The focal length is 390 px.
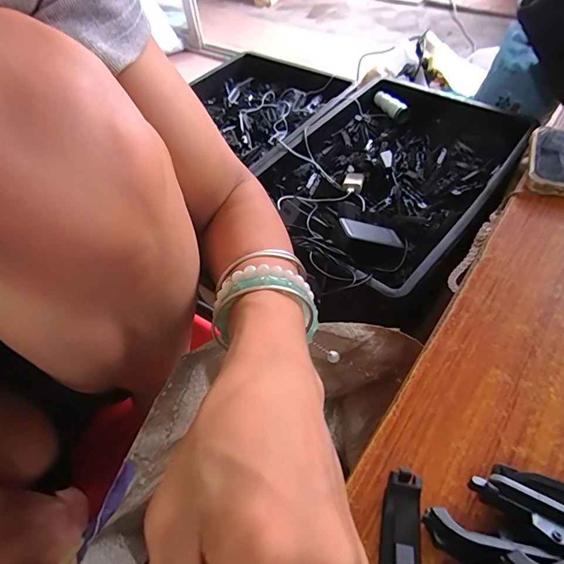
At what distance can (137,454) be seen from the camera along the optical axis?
22.2 cm

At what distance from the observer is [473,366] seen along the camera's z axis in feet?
0.792

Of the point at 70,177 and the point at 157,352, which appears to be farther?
the point at 157,352

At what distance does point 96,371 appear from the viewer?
22.2 centimetres

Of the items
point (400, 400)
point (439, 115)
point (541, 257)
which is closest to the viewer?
point (400, 400)

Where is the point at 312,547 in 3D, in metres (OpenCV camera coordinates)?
(0.008, 0.069, 0.102)

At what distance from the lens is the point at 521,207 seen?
317 millimetres

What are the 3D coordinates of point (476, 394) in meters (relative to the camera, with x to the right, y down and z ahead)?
(0.114, 0.066, 0.231)

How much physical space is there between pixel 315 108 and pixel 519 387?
3.148 ft

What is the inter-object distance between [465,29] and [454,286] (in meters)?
1.903

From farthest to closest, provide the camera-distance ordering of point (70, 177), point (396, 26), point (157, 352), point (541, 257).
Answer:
point (396, 26), point (541, 257), point (157, 352), point (70, 177)

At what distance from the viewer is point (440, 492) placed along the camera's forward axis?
0.203 metres

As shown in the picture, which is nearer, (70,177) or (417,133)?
(70,177)

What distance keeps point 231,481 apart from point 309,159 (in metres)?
0.829

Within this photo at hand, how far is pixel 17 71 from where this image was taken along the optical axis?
0.128 meters

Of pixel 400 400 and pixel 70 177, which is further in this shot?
pixel 400 400

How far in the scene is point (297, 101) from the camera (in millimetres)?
1056

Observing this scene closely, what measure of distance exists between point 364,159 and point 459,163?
209 mm

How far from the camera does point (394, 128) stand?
972mm

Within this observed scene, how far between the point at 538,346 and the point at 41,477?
1.296 ft

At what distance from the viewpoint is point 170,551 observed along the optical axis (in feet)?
0.395

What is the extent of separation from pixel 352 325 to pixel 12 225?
22.8cm

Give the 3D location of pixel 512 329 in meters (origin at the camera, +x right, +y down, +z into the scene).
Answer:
(0.149, 0.031, 0.254)
